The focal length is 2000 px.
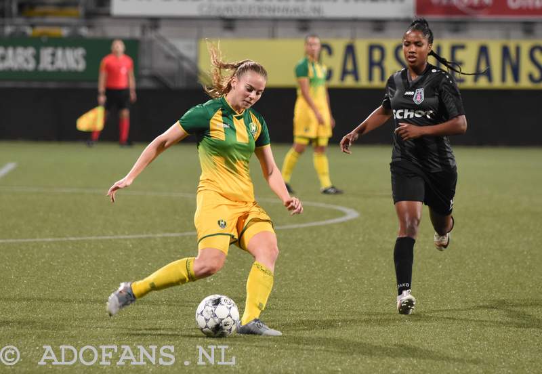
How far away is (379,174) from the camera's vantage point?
34719 mm

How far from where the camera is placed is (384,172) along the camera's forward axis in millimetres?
35562

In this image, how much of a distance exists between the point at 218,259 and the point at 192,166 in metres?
26.7

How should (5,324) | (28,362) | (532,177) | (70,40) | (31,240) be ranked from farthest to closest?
(70,40)
(532,177)
(31,240)
(5,324)
(28,362)

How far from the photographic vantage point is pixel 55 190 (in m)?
27.5

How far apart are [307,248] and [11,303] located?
5.74 m

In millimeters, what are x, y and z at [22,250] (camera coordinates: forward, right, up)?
(16812, -2085, -532)

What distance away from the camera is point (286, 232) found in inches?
781

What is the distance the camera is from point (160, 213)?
22.6m

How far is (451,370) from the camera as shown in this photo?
9172 mm

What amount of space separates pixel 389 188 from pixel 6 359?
2051 cm

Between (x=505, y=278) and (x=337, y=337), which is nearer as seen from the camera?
(x=337, y=337)

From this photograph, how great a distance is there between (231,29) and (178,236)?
36459 mm

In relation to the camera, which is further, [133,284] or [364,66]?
[364,66]

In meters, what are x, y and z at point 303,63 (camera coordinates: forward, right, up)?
(27.33, 0.44, 1.69)

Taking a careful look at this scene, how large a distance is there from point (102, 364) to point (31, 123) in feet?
137

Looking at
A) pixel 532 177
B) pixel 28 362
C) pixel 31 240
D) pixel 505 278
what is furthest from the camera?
pixel 532 177

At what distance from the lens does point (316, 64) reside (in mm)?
28094

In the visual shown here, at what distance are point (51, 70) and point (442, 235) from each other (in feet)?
120

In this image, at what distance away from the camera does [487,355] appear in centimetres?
981

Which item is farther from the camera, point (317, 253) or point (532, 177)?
point (532, 177)

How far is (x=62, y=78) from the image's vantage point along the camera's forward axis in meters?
50.5

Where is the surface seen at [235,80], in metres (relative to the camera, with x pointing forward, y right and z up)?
(11.22, -0.20, 0.59)
